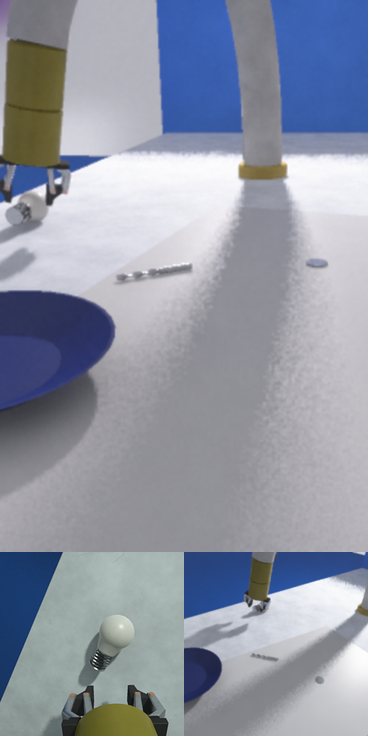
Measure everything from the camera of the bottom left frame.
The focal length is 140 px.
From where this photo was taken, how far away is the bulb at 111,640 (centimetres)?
15.7 centimetres
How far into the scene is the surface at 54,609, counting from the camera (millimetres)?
209 millimetres
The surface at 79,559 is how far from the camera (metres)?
0.184 metres
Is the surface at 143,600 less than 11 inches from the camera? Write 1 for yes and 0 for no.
1
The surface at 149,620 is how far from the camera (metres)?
0.182 metres
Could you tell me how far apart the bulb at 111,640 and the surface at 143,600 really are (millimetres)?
72 millimetres
